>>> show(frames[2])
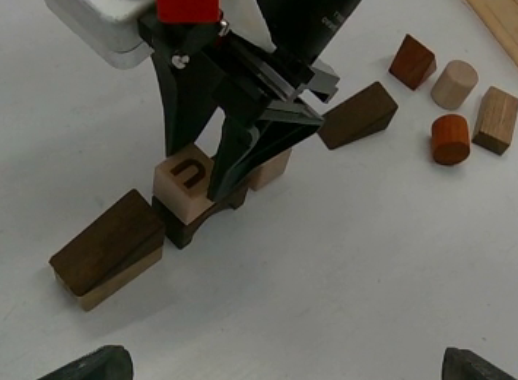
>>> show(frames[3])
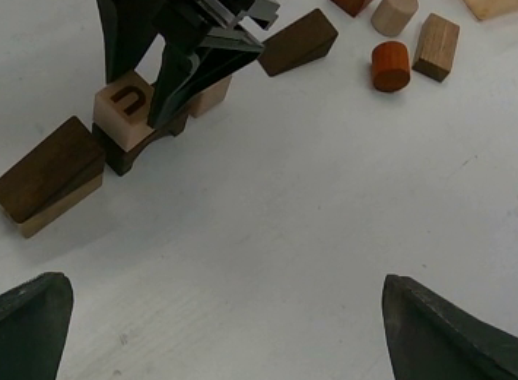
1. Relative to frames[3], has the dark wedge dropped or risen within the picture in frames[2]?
Dropped
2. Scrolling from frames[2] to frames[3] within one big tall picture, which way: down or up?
Down
